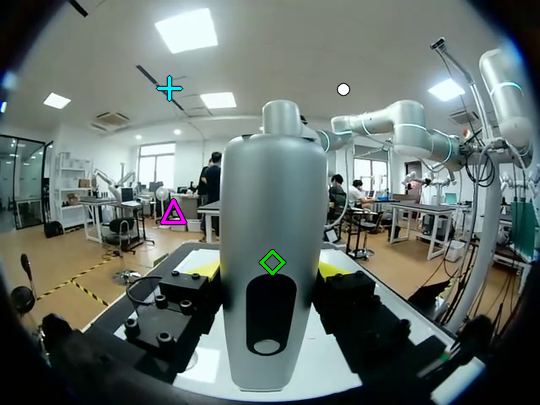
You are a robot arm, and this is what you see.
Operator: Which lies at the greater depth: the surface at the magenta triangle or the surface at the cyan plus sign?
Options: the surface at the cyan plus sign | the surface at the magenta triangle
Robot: the surface at the magenta triangle
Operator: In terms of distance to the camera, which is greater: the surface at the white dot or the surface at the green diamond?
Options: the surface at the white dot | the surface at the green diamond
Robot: the surface at the white dot
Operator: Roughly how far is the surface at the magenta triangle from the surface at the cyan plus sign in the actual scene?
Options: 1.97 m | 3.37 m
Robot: 3.37 m
